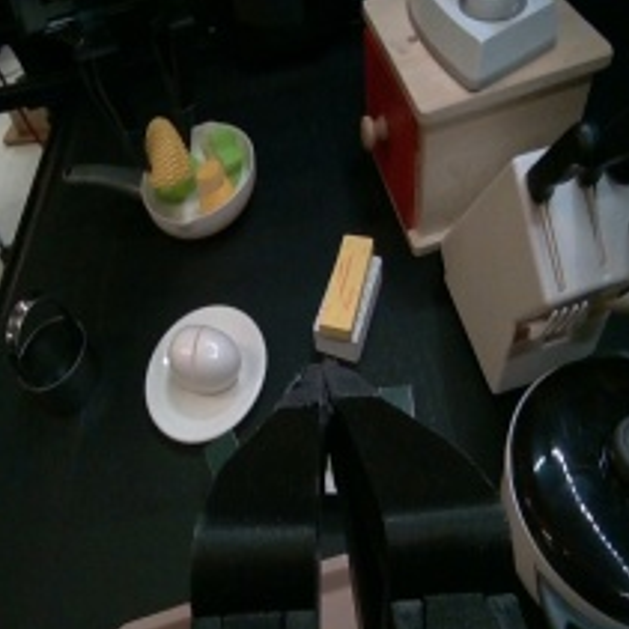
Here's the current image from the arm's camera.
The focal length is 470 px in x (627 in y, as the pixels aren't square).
<question>Is the distance from the camera to pixel (588, 439) greater than the distance to pixel (454, 84)?</question>
<answer>No.</answer>
<question>What margin of depth does pixel (308, 171) have over pixel (541, 481)? (in centimetres) A rough figure will do. Say it as you would aloud.</question>
<answer>Twenty-five centimetres.</answer>
<question>Is pixel (421, 496) set back farther from the camera than pixel (567, 567)?</question>
<answer>No.</answer>
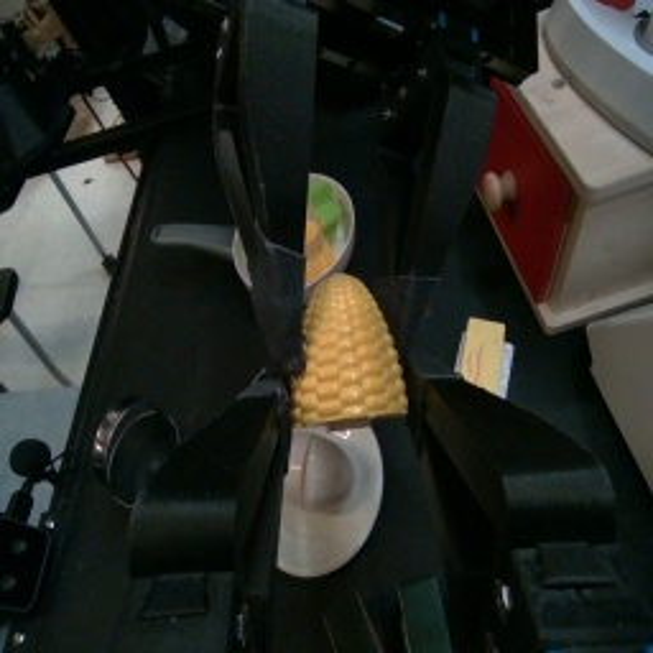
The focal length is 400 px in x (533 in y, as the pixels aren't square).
<question>Is the distance from the camera to the red-and-white box at pixel (593, 149) greater than the distance to pixel (511, 534)?</question>
<answer>Yes.</answer>
<question>What margin of depth does pixel (72, 220) have over pixel (144, 394)? (in centimetres) A rough figure will do. Say it as you would aloud.</question>
<answer>One hundred forty-three centimetres.</answer>
<question>Is pixel (593, 77) set back farther from the camera than pixel (519, 542)?</question>
<answer>Yes.</answer>
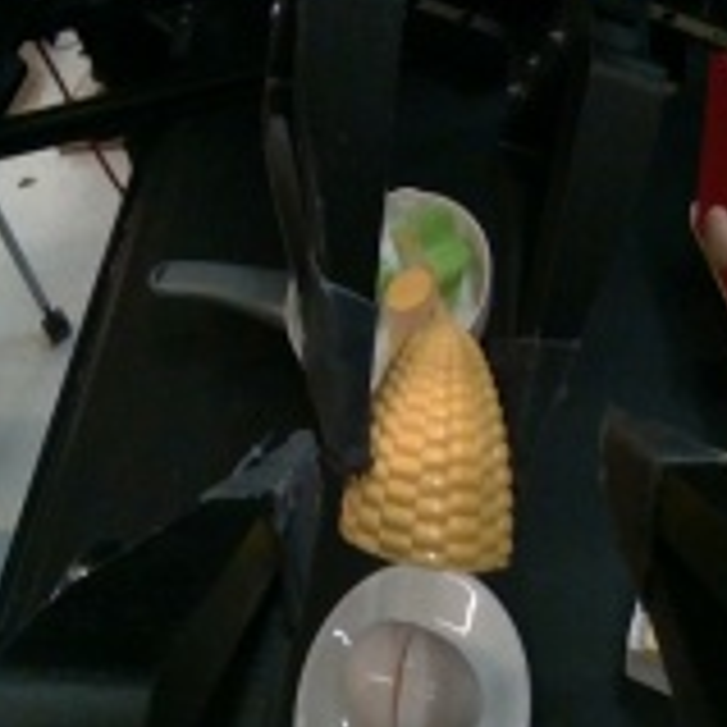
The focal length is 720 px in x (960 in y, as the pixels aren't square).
<question>Is the distance from the camera to pixel (724, 171) greater than the distance to the white plate at pixel (413, 706)?</question>
<answer>Yes.</answer>
<question>What margin of depth does pixel (16, 377) have over pixel (249, 61)? (in centimetres) A rough figure will do. Say it as you would aloud.</question>
<answer>One hundred two centimetres.</answer>
<question>Is pixel (84, 267) set back farther from the camera than pixel (198, 560)?</question>
<answer>Yes.</answer>
